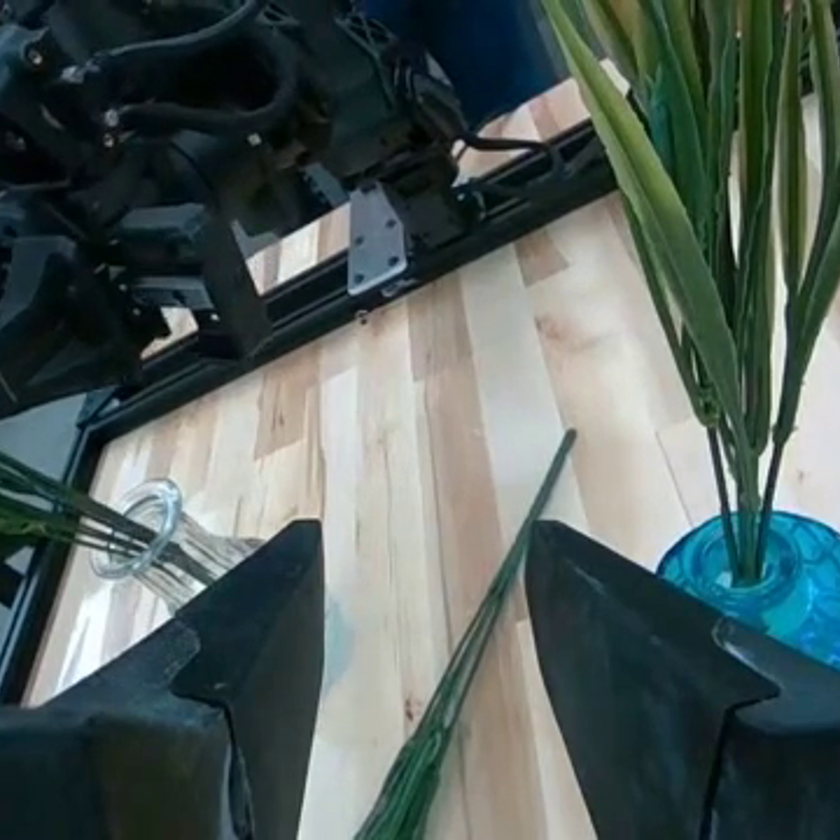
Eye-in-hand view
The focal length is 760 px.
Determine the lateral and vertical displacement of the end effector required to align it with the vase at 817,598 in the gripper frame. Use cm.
right 11.3; down 5.5
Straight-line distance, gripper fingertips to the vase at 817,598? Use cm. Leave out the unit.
14.6
